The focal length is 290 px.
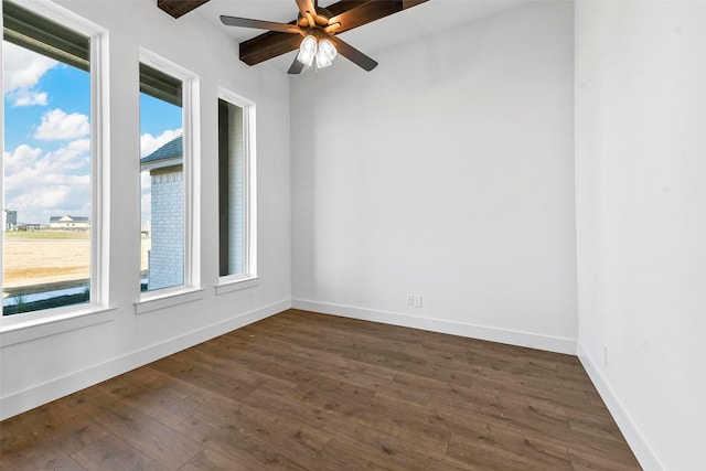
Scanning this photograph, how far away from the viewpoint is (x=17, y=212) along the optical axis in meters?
1.90

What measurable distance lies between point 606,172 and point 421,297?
1942 millimetres

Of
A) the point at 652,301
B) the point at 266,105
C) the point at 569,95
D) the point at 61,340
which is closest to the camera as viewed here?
the point at 652,301

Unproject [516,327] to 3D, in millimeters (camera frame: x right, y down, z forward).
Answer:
(1576, 881, 2756)

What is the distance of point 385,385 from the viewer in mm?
2076

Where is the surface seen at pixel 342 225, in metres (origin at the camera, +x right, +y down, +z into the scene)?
(-0.13, -0.13, 3.68)

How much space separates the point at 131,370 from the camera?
229cm

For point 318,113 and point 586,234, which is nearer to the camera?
point 586,234

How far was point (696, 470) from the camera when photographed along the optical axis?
1009mm

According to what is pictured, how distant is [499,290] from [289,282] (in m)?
2.62

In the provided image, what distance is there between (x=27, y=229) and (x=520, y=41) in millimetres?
4247

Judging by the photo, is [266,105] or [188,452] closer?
[188,452]

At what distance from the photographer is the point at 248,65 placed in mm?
3363

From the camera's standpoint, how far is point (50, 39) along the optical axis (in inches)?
79.9

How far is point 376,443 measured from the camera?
4.95 feet

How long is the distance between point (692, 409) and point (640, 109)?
1.32m

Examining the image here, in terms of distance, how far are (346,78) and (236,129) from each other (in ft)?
4.89

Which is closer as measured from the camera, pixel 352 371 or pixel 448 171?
pixel 352 371

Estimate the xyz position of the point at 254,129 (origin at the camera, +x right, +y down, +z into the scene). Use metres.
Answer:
(-1.21, -1.30, 3.51)

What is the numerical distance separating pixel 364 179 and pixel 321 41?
5.21 ft

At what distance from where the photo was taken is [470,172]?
291 cm

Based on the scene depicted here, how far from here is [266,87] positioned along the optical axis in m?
3.63

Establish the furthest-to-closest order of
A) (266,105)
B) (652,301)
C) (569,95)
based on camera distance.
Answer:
(266,105) > (569,95) > (652,301)
